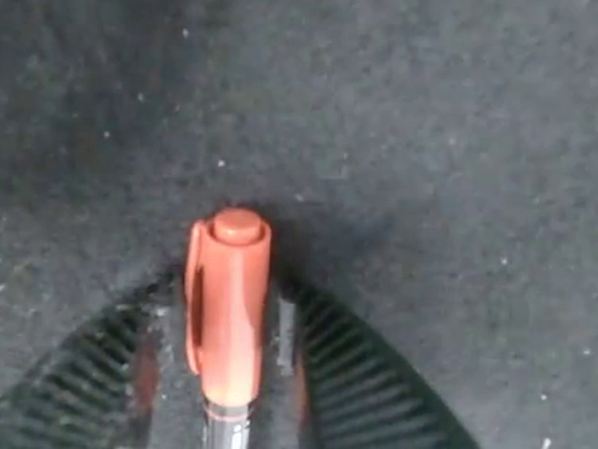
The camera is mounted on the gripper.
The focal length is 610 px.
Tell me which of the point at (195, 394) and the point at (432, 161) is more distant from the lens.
The point at (195, 394).
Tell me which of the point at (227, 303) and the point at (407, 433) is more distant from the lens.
The point at (227, 303).
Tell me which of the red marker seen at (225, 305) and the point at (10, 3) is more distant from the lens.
The red marker seen at (225, 305).
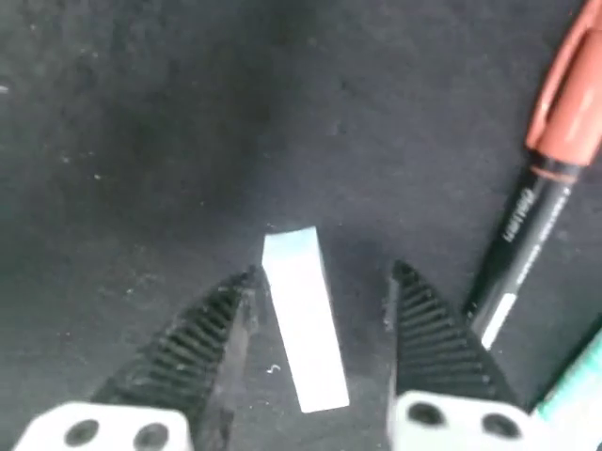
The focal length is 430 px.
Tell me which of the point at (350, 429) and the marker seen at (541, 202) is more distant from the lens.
The point at (350, 429).
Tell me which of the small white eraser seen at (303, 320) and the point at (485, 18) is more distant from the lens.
The small white eraser seen at (303, 320).
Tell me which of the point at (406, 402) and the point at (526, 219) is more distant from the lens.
The point at (526, 219).
